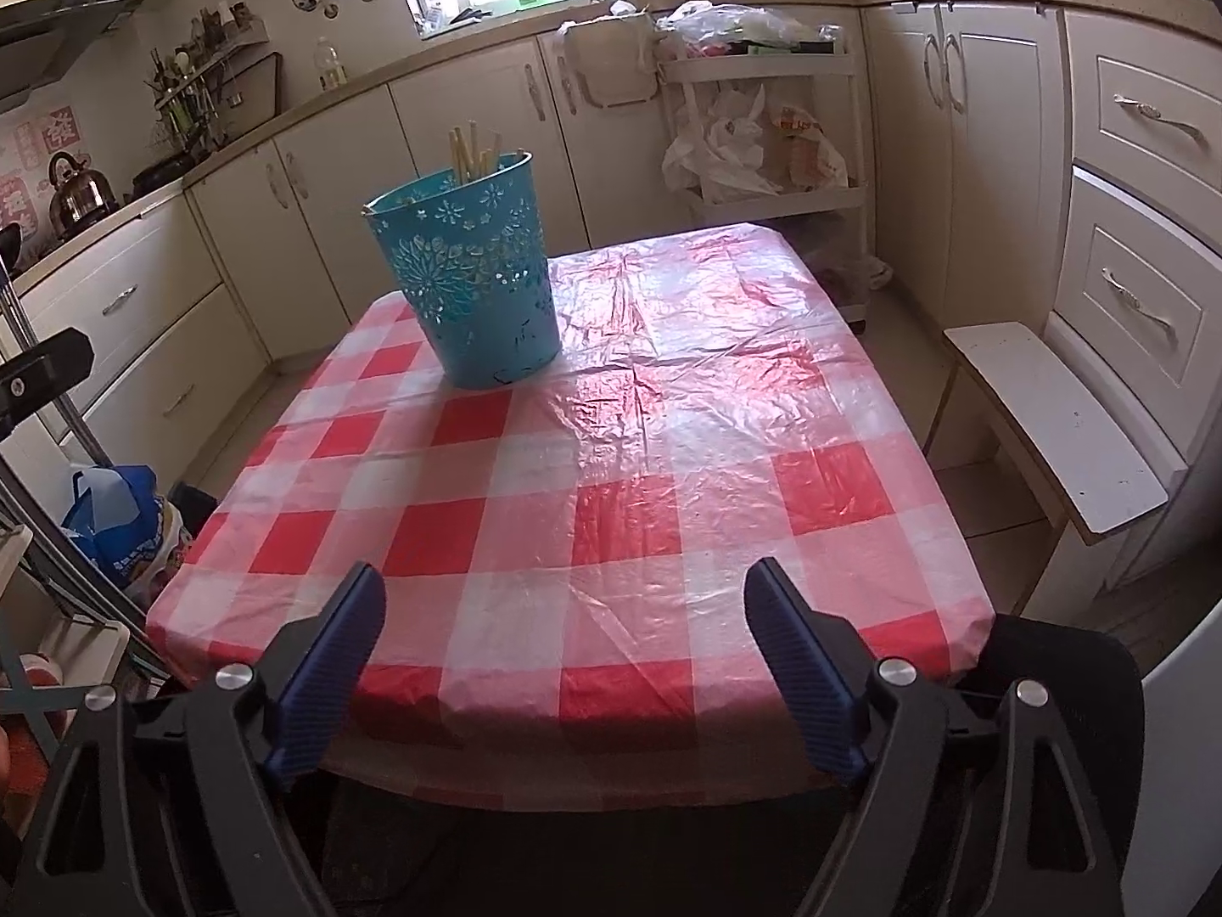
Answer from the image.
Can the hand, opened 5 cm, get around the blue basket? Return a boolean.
false
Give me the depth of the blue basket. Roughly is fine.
33 cm
